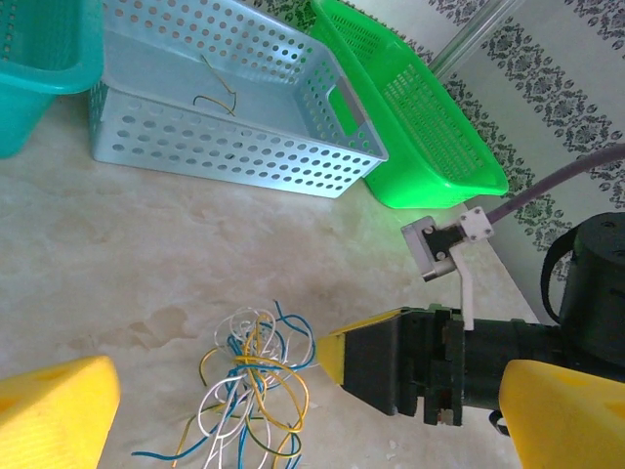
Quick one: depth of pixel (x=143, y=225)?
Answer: Somewhere near 29.9 centimetres.
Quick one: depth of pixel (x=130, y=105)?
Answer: Somewhere near 26.5 centimetres.
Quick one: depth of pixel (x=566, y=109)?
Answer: Somewhere near 65.3 centimetres.
